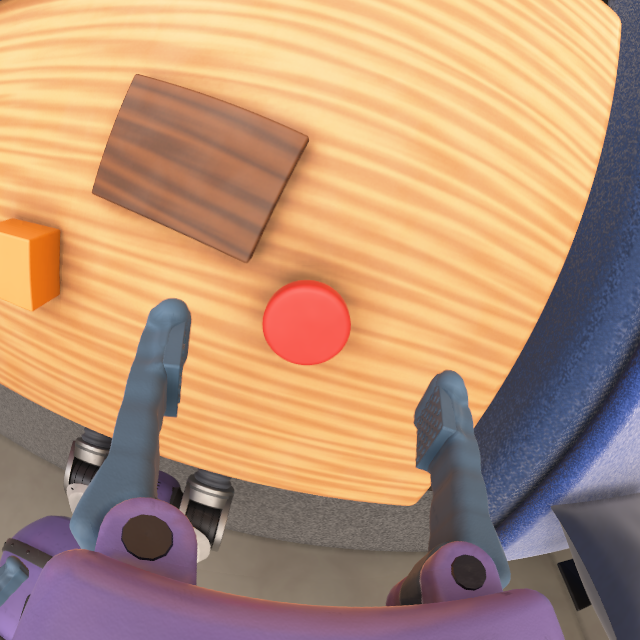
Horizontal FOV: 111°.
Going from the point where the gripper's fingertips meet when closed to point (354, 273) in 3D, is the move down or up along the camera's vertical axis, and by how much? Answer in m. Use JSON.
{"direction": "up", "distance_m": 0.051}

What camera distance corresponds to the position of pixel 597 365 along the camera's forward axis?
0.51 metres

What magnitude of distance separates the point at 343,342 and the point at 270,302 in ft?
0.17

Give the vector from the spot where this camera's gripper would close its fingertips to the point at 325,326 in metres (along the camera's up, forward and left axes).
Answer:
(0.015, 0.069, -0.007)

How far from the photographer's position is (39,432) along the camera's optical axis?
130.8 cm

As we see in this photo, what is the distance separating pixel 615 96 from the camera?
1.404 feet

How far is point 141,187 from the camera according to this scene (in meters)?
0.18

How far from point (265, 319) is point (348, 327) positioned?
5.1cm

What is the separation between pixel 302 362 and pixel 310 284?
5.2cm

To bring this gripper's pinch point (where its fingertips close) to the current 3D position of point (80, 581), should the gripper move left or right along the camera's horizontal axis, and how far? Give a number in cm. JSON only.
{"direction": "left", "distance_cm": 2.6}

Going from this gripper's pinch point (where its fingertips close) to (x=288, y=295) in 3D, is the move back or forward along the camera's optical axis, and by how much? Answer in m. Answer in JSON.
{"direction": "forward", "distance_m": 0.060}

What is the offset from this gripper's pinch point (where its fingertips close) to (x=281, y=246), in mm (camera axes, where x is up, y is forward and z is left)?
(68, 84, 23)

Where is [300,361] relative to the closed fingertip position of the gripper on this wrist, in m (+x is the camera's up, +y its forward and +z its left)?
(-0.008, 0.079, 0.009)

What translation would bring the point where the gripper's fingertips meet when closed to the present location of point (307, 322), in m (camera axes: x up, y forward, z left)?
(0.017, 0.067, 0.004)

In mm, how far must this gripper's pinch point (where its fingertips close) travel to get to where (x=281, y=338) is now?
75

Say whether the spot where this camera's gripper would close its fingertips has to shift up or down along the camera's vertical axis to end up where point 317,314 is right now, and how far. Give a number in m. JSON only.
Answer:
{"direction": "up", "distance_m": 0.022}

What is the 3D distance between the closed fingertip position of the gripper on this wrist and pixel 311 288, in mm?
70

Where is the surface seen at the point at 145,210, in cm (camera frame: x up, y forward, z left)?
(7.3, 19.0, 11.6)

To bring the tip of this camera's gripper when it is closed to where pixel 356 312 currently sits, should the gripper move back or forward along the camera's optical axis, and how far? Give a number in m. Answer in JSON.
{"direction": "forward", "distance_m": 0.104}

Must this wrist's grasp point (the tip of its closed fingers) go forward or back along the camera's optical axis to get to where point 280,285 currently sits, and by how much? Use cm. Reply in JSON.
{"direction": "forward", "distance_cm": 9.5}
